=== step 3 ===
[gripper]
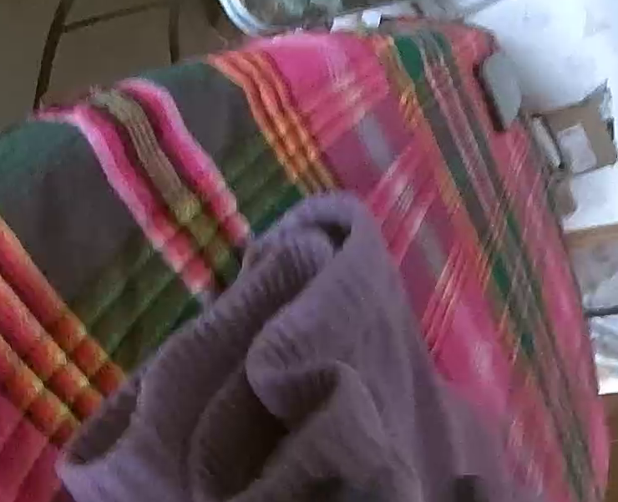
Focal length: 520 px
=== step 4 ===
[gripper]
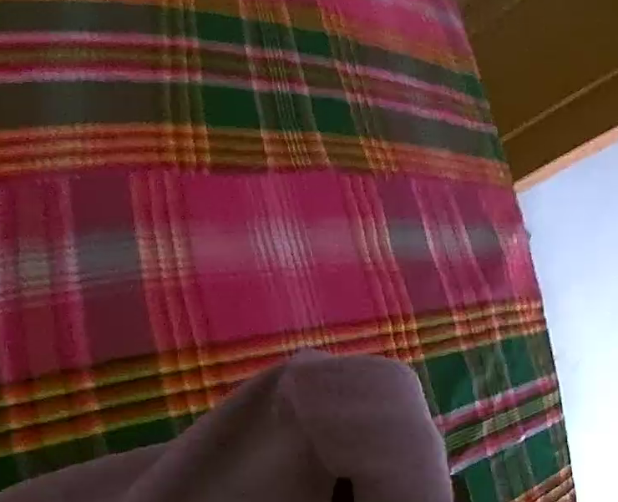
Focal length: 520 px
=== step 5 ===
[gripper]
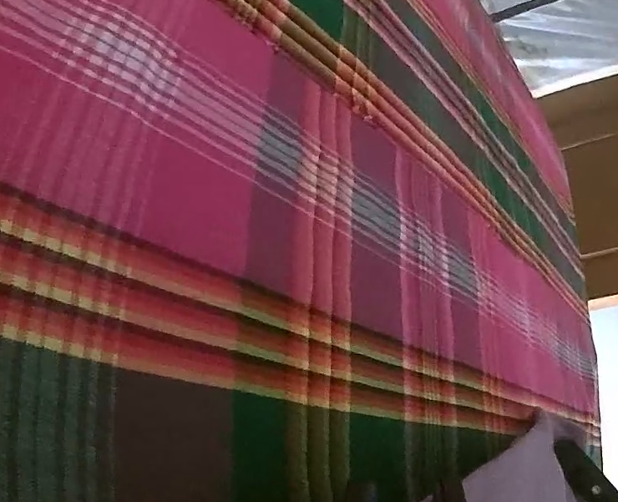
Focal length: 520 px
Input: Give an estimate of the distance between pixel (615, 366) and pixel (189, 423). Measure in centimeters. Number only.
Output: 145.2
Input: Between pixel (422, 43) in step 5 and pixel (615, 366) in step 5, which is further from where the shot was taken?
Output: pixel (615, 366) in step 5
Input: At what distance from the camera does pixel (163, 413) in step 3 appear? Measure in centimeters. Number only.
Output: 12.0
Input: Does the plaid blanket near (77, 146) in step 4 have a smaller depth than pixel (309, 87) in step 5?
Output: no
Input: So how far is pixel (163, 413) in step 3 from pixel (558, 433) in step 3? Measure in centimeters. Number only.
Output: 49.9
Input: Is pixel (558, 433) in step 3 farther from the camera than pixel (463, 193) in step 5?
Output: yes
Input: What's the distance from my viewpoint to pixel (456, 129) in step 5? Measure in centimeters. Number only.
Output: 31.7
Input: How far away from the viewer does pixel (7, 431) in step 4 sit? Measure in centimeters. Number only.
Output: 18.9
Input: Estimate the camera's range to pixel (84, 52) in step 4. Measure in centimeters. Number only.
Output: 28.3
